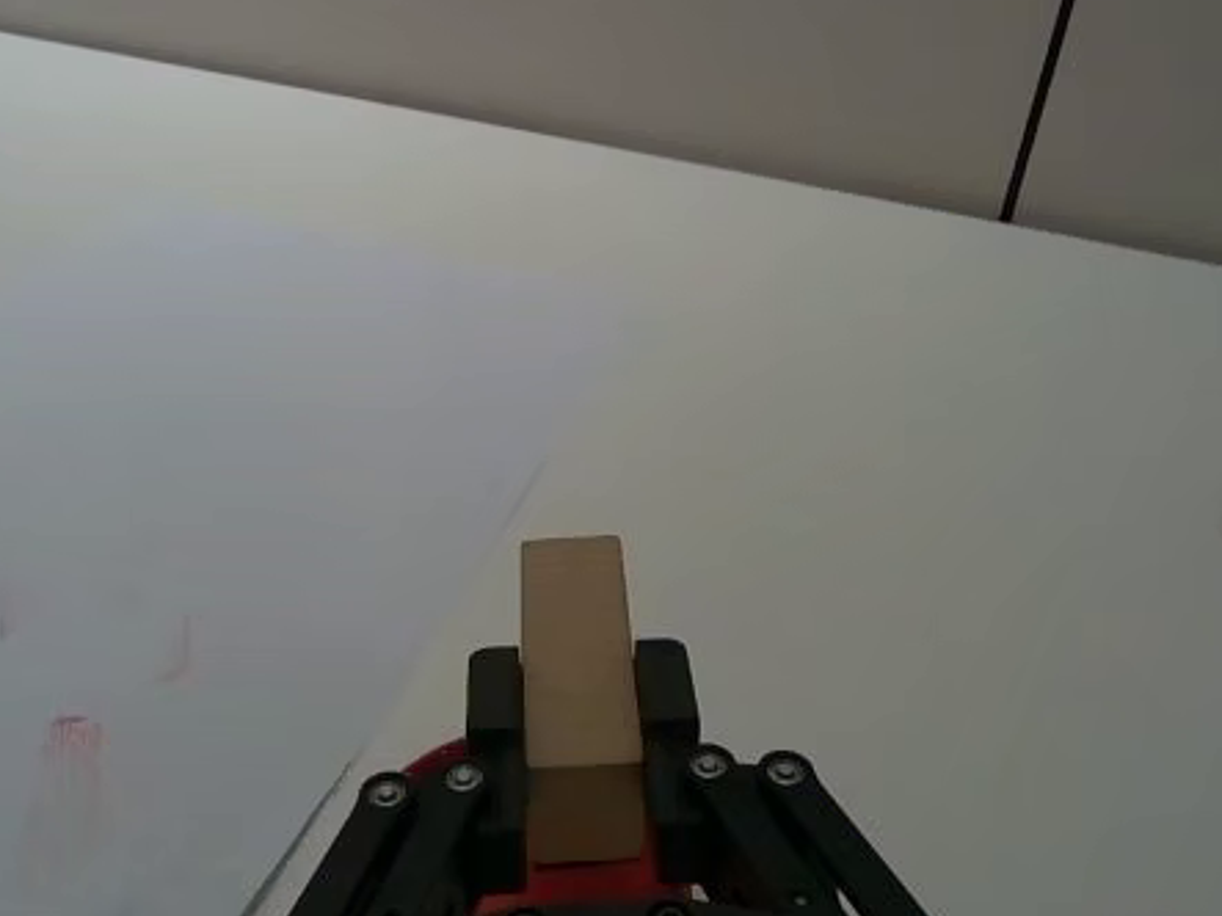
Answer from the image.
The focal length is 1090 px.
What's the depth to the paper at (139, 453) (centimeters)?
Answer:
31.3 centimeters.
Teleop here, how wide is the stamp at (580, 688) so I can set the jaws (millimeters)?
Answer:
18 millimeters.
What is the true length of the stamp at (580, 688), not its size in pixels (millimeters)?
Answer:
52 millimeters.
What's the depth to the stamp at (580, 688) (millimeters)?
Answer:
169 millimeters.
